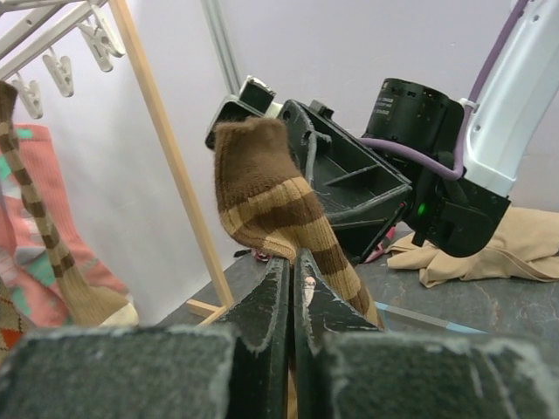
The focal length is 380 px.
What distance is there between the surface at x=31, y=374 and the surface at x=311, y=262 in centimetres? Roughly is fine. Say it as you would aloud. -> Ten centimetres.
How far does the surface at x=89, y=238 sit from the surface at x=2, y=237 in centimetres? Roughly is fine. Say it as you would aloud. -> Fifteen centimetres.
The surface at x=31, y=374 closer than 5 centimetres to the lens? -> Yes.
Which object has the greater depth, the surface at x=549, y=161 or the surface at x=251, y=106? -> The surface at x=549, y=161.
